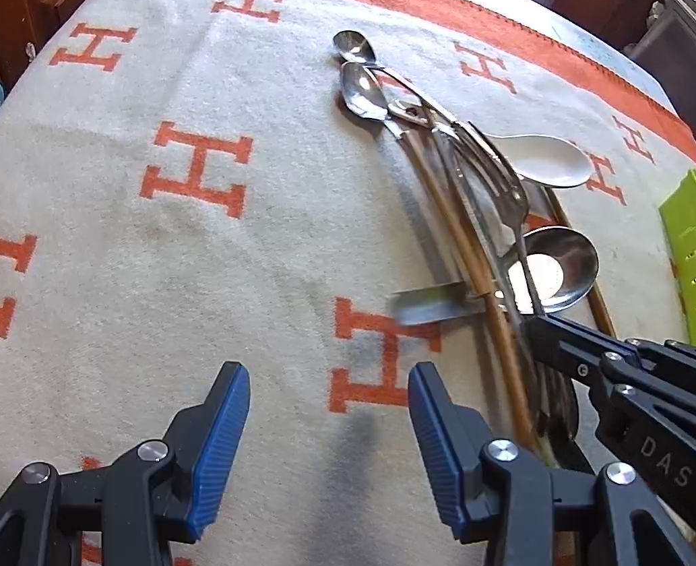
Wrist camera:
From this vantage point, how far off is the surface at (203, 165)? 17 cm
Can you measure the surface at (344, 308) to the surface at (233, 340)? 4 cm
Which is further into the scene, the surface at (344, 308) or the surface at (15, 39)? the surface at (15, 39)
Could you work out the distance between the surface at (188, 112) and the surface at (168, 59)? 5 cm
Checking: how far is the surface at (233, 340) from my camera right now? 14 cm
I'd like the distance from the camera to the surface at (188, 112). 18 cm
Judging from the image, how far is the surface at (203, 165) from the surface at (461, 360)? 14 cm
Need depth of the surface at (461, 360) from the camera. 17 cm
